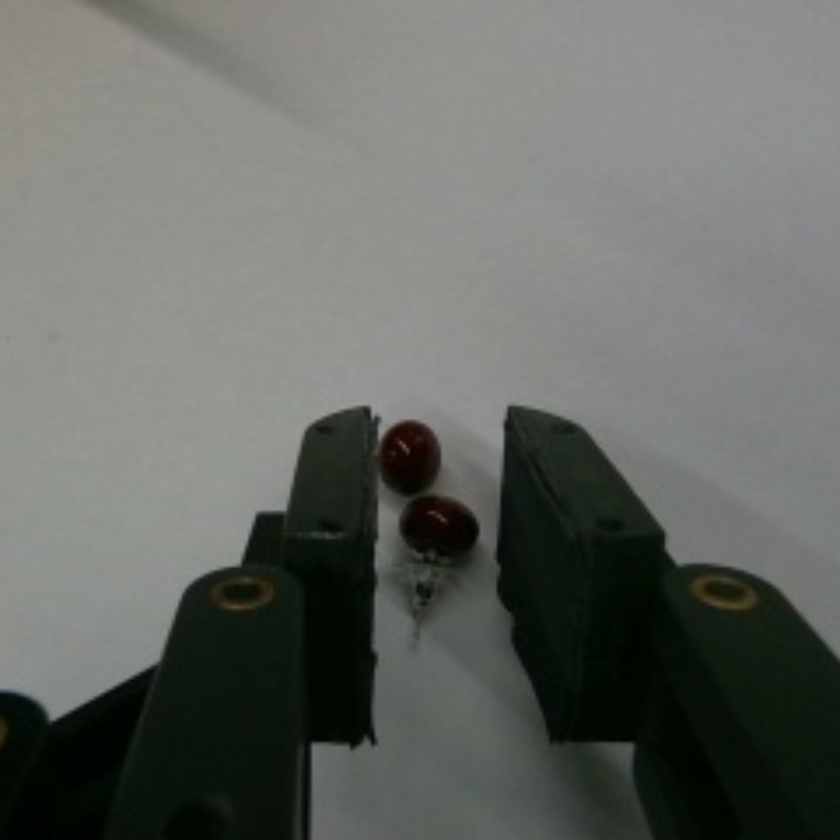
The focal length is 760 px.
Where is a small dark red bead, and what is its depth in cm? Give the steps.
Location: (407, 446)
Endpoints: (409, 421), (409, 491)
Apparent size = 491 - 421 = 70 px
True size ≈ 1.1 cm
Depth = focal length * true size / apparent size = 760 * 1.1 / 70 = 11.9 cm
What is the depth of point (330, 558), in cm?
7.0
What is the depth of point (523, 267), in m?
0.138
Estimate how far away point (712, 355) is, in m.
0.125
